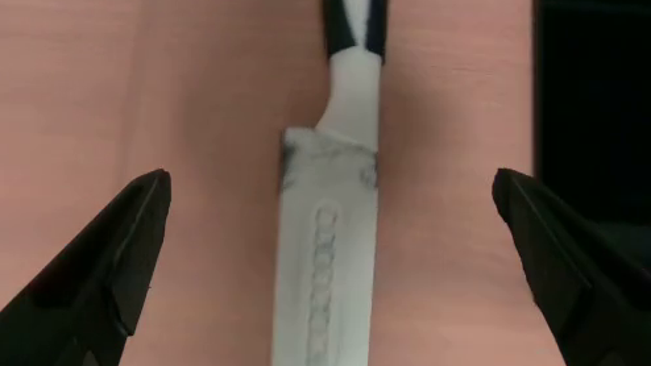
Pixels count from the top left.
depth to the spot at pixel (281, 365)	20 centimeters
depth at the spot at pixel (268, 308)	21 centimeters
the spot at pixel (277, 138) range from camera	23 centimeters
